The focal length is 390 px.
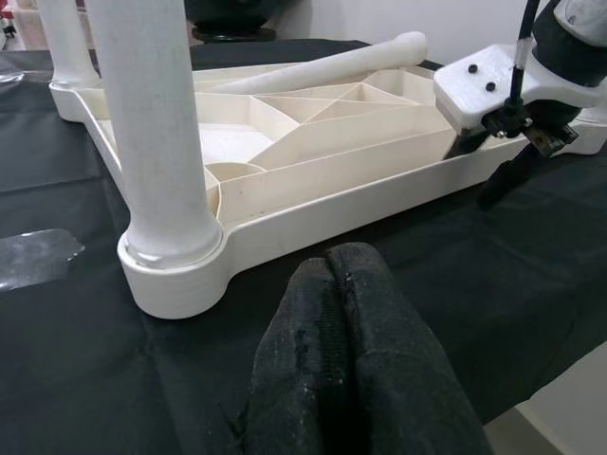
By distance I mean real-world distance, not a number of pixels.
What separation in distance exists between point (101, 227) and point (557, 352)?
0.340 metres

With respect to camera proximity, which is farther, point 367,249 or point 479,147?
point 479,147

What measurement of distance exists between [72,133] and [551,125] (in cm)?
45.5

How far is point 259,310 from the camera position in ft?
0.739

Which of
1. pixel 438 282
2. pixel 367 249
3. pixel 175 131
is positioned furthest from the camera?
pixel 438 282

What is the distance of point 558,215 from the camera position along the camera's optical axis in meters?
0.334

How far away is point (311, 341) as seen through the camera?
0.207 feet

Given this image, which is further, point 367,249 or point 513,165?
point 513,165

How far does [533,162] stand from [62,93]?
1.586 feet

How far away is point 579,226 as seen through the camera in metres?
0.324

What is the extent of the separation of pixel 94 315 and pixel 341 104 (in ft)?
1.060

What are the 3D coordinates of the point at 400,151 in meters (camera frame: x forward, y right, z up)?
(0.334, 0.081, 0.067)

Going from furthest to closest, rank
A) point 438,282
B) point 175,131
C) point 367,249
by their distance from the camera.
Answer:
point 438,282, point 175,131, point 367,249

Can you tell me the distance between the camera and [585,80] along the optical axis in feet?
0.783

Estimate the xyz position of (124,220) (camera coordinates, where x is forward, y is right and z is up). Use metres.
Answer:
(0.293, -0.139, 0.006)

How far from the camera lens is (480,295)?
0.250m

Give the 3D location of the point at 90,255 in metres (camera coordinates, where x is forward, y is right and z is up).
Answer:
(0.259, -0.146, -0.018)

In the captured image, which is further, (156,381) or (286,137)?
(286,137)

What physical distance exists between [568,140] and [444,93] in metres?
0.096

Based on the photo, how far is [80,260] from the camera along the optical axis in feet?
0.833

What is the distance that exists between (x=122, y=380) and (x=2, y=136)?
361 mm

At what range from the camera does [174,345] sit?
204mm

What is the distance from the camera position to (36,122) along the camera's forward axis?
0.438m
